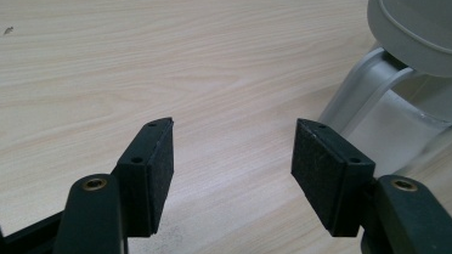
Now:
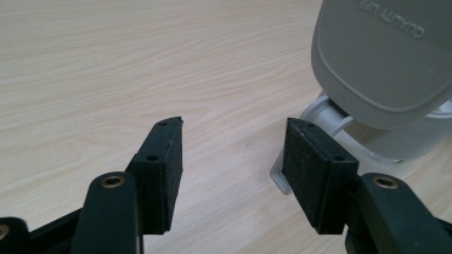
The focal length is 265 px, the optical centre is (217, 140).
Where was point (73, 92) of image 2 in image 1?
[103, 52]
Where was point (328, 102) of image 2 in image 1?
[383, 56]
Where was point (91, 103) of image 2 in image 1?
[121, 63]
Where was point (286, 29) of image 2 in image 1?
[315, 9]
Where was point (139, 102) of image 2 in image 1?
[168, 66]
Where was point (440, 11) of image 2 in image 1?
out of view
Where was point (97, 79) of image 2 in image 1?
[127, 41]
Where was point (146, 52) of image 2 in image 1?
[175, 20]
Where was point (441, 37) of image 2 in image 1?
out of view
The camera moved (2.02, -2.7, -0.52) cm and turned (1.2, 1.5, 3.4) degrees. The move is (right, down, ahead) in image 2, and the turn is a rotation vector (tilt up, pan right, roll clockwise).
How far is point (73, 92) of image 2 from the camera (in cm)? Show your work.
Match in image 1: (103, 52)
Lens distortion: small
With the camera's turn undone = (103, 52) rotated by (-1.2, -1.5, -3.4) degrees = (91, 64)
Disparity in y = 64 - 92 = -28 px
Pixels from centre = 64 - 140 = -76 px
Depth = (focal length × move down - pixels from centre × move ahead) / disparity = (265 × (-2.7) - (-76) × (-0.52)) / (-28) = (-715.5 - 39.52) / (-28) = -755.02 / (-28) = 27.0 cm
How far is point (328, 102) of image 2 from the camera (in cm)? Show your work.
Match in image 1: (383, 56)
Lens distortion: small
With the camera's turn undone = (383, 56) rotated by (-1.2, -1.5, -3.4) degrees = (367, 54)
Disparity in y = 54 - 102 = -48 px
Pixels from centre = 54 - 140 = -86 px
Depth = (focal length × move down - pixels from centre × move ahead) / disparity = (265 × (-2.7) - (-86) × (-0.52)) / (-48) = (-715.5 - 44.72) / (-48) = -760.22 / (-48) = 15.8 cm
